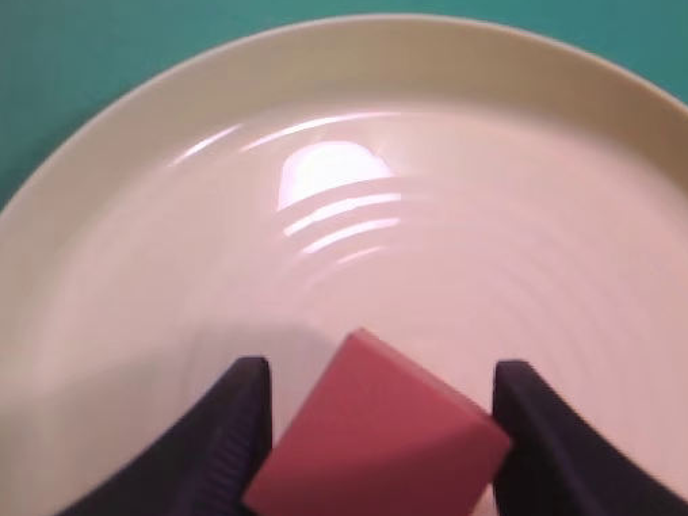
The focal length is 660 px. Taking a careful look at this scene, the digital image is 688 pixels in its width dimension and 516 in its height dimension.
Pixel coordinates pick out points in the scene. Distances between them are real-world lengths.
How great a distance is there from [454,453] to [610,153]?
0.116 m

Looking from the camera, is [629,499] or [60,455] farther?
[60,455]

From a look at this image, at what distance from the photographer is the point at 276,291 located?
16.9cm

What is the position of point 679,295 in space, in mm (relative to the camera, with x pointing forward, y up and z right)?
(168, -10, 86)

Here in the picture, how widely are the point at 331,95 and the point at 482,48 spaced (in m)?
0.044

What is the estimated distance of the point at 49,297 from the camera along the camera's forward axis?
6.57 inches

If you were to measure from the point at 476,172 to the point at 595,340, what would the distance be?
0.178ft

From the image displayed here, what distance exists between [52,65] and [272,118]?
0.079 m

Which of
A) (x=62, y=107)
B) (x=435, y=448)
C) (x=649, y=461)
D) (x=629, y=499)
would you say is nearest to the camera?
(x=629, y=499)

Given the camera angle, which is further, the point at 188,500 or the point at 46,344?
the point at 46,344

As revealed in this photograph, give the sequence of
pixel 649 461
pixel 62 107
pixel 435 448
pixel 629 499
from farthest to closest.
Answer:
1. pixel 62 107
2. pixel 649 461
3. pixel 435 448
4. pixel 629 499

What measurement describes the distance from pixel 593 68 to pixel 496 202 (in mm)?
44

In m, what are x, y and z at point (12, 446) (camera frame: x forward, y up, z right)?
(0.152, -0.040, -0.071)

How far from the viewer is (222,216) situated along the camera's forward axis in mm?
178

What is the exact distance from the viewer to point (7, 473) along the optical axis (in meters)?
0.149

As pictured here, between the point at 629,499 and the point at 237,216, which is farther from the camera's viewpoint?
the point at 237,216

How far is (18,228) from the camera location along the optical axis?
16.4cm

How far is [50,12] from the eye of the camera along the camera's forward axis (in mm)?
222

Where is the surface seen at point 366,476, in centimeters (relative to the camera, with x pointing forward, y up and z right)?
(9.8, -3.1, 0.3)

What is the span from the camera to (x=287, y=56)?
179 mm

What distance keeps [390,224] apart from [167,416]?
0.072m

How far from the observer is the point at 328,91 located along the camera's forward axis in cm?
18.7

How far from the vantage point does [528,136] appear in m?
0.186
